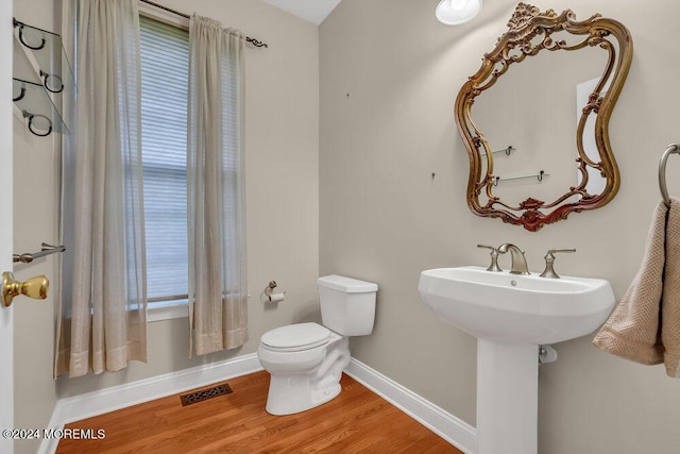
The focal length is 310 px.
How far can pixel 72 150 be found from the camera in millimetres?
1650

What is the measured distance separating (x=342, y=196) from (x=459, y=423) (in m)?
1.54

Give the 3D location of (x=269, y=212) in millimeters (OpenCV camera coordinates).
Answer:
(-532, -112, 2373)

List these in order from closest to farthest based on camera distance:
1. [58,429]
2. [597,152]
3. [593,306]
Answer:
[593,306]
[597,152]
[58,429]

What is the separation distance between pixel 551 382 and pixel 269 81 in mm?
2468

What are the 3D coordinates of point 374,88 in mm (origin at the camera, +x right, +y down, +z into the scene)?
(226, -905, 2064)

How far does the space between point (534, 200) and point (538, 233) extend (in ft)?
0.44

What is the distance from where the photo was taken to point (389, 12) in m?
1.94

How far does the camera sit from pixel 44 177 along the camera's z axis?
1.47 m

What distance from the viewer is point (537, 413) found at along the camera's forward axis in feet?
3.93

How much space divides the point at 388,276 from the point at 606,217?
3.68ft

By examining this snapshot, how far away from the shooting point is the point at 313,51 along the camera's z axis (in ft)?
8.57

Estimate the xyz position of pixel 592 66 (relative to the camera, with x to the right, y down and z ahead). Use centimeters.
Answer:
(91, -58, 114)

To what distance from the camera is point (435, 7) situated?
5.51 feet

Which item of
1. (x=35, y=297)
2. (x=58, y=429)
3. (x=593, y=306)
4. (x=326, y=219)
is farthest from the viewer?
(x=326, y=219)

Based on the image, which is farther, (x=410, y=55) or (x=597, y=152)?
(x=410, y=55)

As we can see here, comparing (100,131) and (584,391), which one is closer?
(584,391)

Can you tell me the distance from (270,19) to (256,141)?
3.13 ft

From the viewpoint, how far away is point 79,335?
1621 mm

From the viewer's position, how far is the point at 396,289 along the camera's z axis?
1908mm

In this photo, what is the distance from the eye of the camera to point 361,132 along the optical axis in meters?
2.17

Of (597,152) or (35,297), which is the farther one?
(597,152)

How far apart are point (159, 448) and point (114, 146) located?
1571 mm
